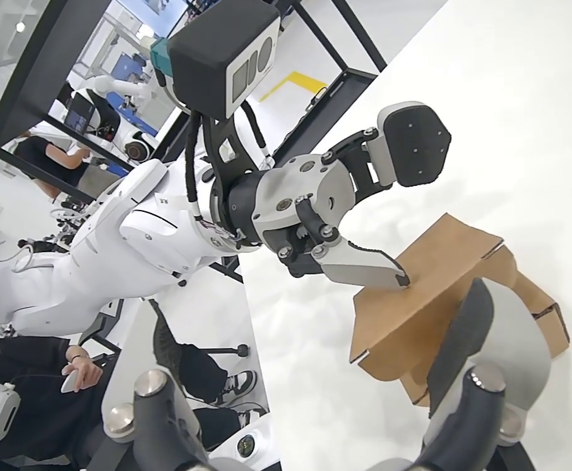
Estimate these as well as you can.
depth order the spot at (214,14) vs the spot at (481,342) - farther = the spot at (214,14)
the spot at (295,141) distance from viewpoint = 1067 millimeters
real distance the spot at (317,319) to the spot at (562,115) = 317 millimeters
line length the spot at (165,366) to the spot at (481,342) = 89 millimeters
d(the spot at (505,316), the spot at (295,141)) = 1046 millimeters
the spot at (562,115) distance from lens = 248 millimeters
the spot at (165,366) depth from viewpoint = 88 millimeters
